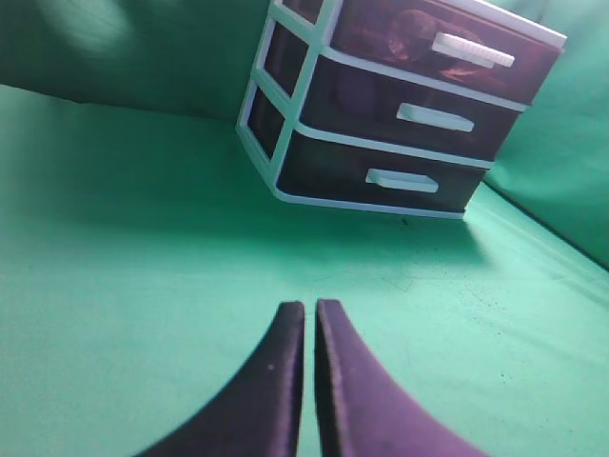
Please give distance of point (339, 79) from the white bar handle at (473, 49).
(A) 0.26 metres (B) 0.42 metres (C) 0.67 metres (D) 0.16 metres
(D)
Can you measure point (446, 168) to point (161, 47)?
(A) 0.12 metres (B) 0.23 metres (C) 0.44 metres (D) 0.84 metres
(C)
Need depth of the white bar handle at (473, 49) from the camera.
(A) 0.55 metres (B) 0.37 metres
(A)
point (332, 34) further from lens than point (446, 168)
(A) No (B) Yes
(A)
Say the depth of point (339, 79).
(A) 2.60 metres (B) 1.19 metres (C) 5.67 metres (D) 0.54 metres
(D)
What depth does the camera see point (497, 45) at?
(A) 1.69 metres (B) 0.59 metres (C) 2.87 metres (D) 1.00 metres
(B)
Work out which of point (562, 361) and point (435, 200) is closer to the camera.
(A) point (562, 361) (B) point (435, 200)
(A)
How far back from the lens is point (161, 47)?
(A) 1.42 metres (B) 0.66 metres
(B)
